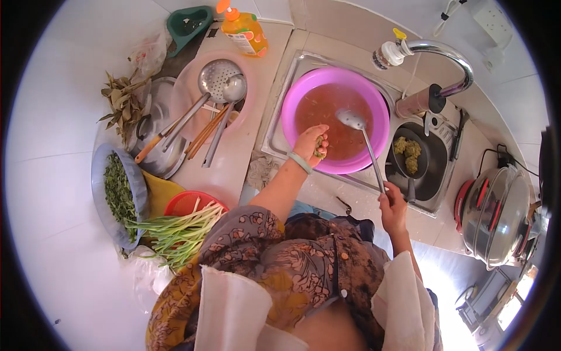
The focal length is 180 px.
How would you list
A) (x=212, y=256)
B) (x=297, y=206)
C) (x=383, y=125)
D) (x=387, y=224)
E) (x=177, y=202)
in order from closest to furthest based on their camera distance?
(x=212, y=256), (x=387, y=224), (x=383, y=125), (x=177, y=202), (x=297, y=206)

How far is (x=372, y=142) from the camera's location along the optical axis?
0.525 metres

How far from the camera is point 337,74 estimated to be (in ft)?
1.733

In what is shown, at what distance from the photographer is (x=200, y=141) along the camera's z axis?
46.4 centimetres

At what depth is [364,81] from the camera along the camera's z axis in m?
0.492

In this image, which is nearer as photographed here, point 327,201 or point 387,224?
point 387,224

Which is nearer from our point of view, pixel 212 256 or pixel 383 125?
pixel 212 256

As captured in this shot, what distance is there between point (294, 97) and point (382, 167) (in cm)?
36.6

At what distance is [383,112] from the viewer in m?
0.489

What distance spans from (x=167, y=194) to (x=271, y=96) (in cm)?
53.8

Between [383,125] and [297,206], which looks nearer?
[383,125]

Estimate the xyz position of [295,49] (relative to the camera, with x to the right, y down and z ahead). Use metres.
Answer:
(0.057, -0.410, 0.503)

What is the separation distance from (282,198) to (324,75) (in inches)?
17.25

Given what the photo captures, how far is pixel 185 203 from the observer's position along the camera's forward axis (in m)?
0.605

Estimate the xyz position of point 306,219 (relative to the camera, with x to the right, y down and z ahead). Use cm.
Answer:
(6.2, 11.0, 39.8)

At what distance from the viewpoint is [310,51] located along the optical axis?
1.627 ft

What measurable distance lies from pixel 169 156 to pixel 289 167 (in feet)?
1.607

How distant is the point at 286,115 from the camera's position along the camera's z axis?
548 millimetres

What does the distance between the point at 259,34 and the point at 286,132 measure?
0.318m

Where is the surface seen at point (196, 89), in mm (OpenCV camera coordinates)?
(-289, -285, 535)

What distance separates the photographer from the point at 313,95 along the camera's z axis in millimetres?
573

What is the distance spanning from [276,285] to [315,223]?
8.17 inches

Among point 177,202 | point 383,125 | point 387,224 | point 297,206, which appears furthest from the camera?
point 297,206
